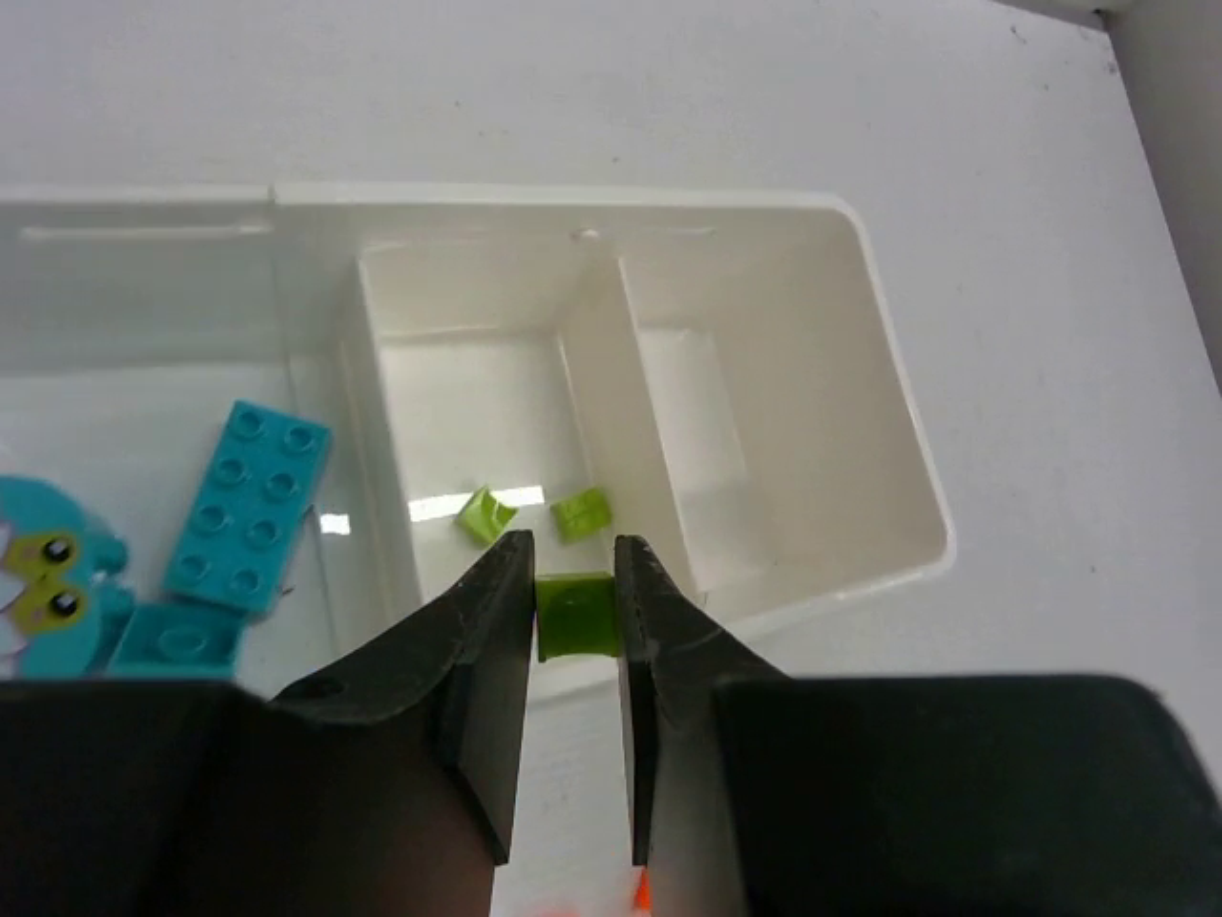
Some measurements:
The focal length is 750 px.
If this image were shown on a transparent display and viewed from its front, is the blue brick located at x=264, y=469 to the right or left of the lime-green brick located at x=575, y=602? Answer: left
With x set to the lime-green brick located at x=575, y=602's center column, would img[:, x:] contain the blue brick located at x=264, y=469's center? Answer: no
